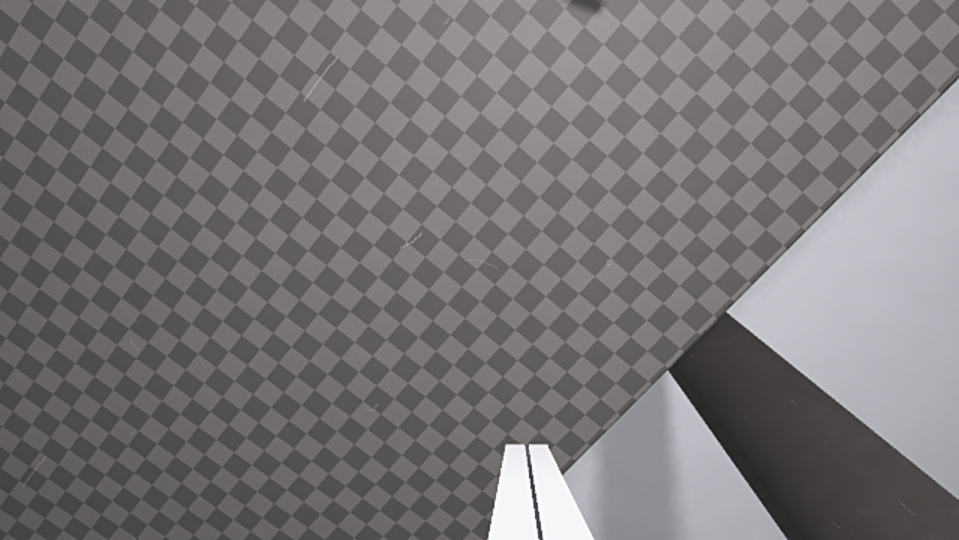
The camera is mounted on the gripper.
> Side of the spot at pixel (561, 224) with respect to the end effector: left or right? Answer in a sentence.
In the photo, the spot at pixel (561, 224) is found to the right of the gripper.
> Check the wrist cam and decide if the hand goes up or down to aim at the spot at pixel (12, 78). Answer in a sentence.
In image space, the end effector points at the spot at pixel (12, 78) after moving up.
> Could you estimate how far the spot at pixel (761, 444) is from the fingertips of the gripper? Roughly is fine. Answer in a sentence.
The separation between the fingertips and the spot at pixel (761, 444) measures 33 cm.
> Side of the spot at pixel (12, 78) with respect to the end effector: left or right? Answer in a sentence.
To bring the tool in line with the spot at pixel (12, 78), nudge it left.
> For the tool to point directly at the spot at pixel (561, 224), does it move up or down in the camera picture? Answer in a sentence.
In the wrist camera image, pointing straight at the spot at pixel (561, 224) requires the gripper to move up.
